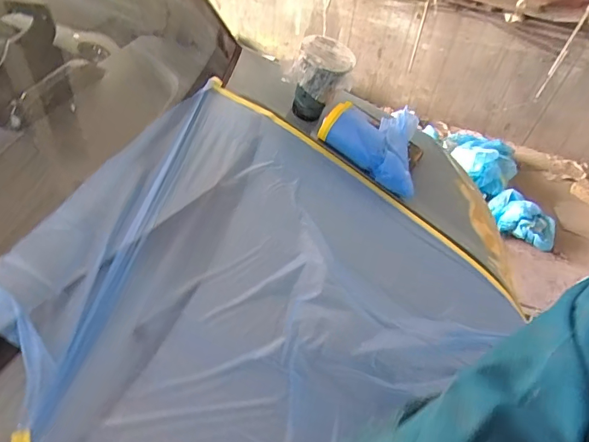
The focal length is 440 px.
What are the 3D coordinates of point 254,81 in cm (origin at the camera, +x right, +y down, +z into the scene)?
(-8.7, -30.2, 95.2)

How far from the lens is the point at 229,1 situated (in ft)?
7.161

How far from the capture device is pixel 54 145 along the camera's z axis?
1.097 meters

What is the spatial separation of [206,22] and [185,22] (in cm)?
5.5

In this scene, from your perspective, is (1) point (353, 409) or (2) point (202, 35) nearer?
(1) point (353, 409)

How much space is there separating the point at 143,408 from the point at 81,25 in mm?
967

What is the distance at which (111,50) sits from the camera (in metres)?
0.987

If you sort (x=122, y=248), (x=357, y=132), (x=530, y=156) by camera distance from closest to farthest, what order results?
(x=122, y=248) < (x=357, y=132) < (x=530, y=156)

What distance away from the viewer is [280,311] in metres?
0.517

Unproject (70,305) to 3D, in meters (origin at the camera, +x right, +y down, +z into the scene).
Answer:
(-0.233, 0.088, 0.457)

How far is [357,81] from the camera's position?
218.8 centimetres

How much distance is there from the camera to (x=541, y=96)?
185.1 centimetres

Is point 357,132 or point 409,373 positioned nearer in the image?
point 409,373

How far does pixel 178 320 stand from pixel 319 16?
198.4cm

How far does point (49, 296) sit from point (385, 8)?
176.1 cm

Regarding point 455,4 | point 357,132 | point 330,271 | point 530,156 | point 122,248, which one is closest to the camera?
point 122,248

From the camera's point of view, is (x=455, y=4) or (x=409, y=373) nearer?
(x=409, y=373)

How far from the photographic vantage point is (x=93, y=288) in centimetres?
47.4

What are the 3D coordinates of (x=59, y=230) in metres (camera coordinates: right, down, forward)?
(-0.260, 0.011, 0.486)

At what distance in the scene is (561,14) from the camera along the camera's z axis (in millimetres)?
1556

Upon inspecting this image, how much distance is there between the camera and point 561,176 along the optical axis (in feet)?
6.393

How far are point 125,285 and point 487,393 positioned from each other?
37.5 cm

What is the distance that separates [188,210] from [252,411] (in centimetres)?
24.4
